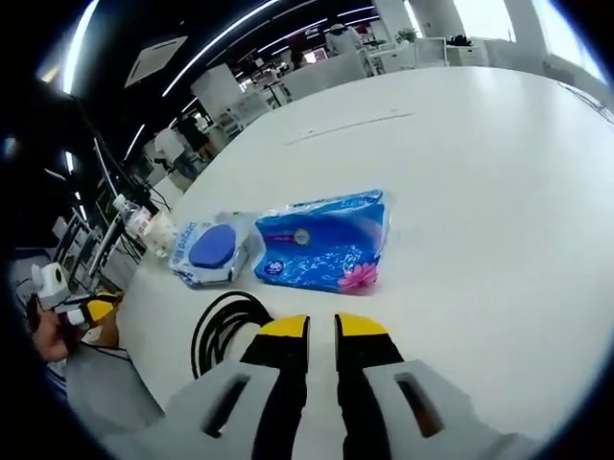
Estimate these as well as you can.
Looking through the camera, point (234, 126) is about 327.0 centimetres away.
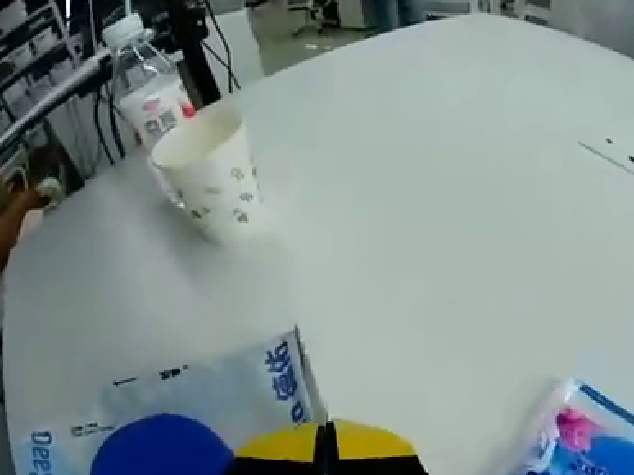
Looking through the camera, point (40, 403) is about 17.9 centimetres away.
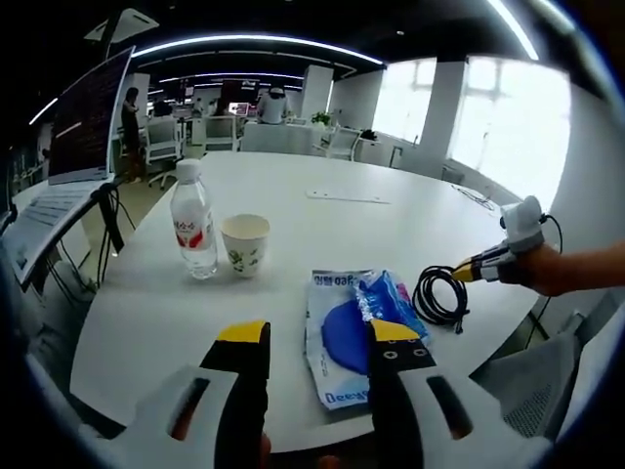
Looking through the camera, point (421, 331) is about 21.8 centimetres away.
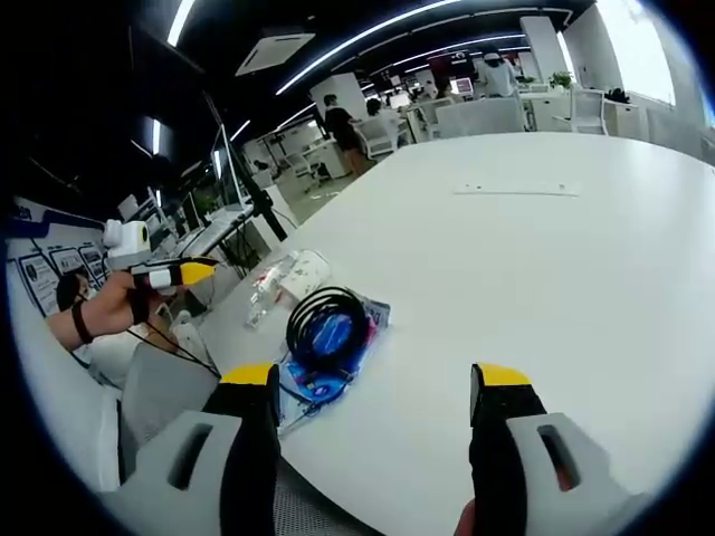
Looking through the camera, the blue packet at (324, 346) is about 26.8 centimetres away.
